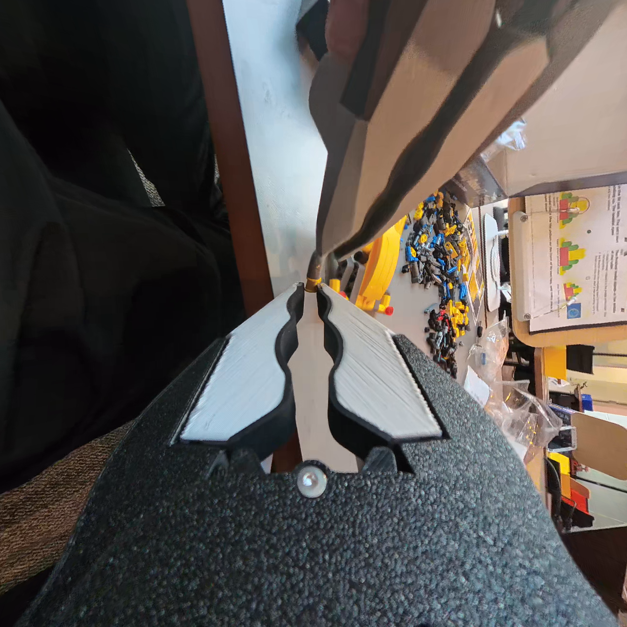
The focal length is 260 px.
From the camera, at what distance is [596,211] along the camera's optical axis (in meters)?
0.47

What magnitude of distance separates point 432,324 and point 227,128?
0.30 m

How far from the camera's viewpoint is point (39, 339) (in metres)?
0.14

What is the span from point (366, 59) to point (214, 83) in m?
0.12

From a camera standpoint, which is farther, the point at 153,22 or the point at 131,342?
the point at 153,22

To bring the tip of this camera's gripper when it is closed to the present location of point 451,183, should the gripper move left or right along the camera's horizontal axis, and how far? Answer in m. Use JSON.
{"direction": "right", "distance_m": 0.191}

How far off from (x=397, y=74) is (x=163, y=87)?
1.037 ft

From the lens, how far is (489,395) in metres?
0.44

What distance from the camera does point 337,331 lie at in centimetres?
10.0

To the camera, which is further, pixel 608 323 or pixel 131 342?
pixel 608 323

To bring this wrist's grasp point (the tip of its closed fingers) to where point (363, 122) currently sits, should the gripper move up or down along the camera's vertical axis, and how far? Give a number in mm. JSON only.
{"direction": "up", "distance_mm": 43}

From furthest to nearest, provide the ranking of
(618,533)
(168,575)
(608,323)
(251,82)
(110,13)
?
1. (618,533)
2. (608,323)
3. (110,13)
4. (251,82)
5. (168,575)

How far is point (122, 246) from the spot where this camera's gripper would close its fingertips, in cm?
12.4

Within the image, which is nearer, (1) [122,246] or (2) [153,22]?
(1) [122,246]

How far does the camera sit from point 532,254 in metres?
0.51

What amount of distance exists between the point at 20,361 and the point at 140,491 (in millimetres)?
137

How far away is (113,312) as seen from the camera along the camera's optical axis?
15.8cm

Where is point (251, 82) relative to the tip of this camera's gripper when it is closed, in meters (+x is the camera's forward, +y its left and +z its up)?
(-0.008, 0.033, 0.113)

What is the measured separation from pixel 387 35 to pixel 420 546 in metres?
0.11

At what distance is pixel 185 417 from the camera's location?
6.8cm

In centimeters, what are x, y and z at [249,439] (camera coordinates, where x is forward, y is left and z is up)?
(6.5, 1.6, -3.1)

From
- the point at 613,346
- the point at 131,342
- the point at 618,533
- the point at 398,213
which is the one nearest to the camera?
the point at 398,213

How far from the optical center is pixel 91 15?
0.20 meters

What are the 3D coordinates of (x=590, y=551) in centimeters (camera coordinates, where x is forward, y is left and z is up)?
(65.7, -69.1, -59.5)

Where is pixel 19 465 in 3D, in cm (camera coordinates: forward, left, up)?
(14.9, 16.7, -8.7)

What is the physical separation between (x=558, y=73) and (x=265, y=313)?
0.14 meters

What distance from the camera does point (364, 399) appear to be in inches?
2.88
